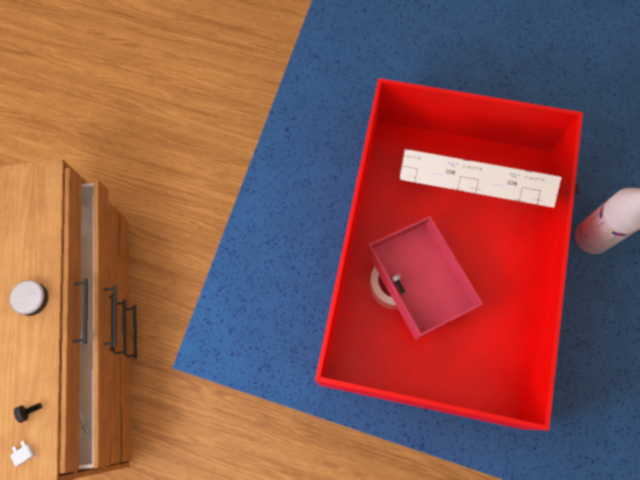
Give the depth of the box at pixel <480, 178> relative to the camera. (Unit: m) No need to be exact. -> About 1.1m from the camera.
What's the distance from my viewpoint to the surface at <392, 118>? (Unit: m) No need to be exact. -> I'd estimate 1.4m.
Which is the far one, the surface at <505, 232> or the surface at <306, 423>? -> The surface at <306, 423>, I'd say.
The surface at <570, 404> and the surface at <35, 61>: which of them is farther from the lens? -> the surface at <35, 61>
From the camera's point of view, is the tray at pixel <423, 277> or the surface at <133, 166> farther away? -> The surface at <133, 166>.
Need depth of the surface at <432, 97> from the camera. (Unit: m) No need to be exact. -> That's 1.2m.
